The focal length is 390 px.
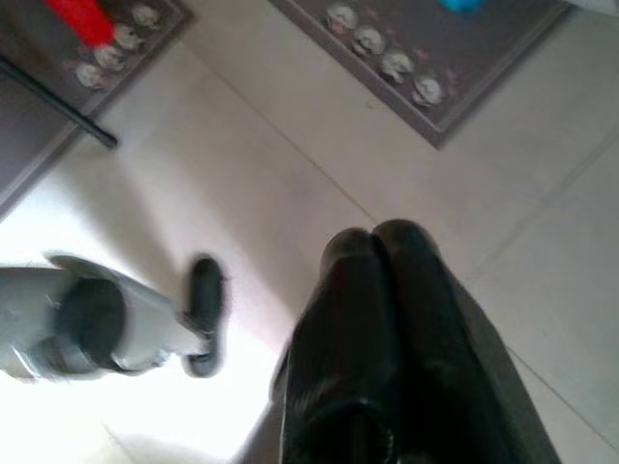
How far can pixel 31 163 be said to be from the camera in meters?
0.674

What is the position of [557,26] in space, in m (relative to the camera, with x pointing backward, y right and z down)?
(-0.632, 0.401, -0.326)

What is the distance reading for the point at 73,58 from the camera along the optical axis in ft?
2.232

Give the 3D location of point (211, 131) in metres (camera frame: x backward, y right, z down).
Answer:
(-0.655, -0.166, -0.160)

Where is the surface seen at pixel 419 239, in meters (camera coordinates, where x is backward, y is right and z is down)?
(-0.079, 0.022, 0.002)

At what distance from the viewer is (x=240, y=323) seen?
630mm

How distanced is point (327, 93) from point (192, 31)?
0.850 ft

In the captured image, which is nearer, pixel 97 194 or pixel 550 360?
pixel 550 360

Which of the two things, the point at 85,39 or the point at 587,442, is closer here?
the point at 587,442

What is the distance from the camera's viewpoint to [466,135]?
0.625 metres

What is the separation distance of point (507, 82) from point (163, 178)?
0.584 metres

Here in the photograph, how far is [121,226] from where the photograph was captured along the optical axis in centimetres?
65.5

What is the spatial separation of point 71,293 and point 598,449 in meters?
0.731

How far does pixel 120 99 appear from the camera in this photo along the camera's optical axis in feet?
2.194

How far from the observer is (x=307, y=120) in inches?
25.45

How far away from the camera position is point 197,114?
2.161 feet

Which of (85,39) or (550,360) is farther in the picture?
(85,39)

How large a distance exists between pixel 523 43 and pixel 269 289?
0.573m

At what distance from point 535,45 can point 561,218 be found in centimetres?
28.3

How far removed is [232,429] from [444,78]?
2.156 ft

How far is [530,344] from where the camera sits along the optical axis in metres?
0.600
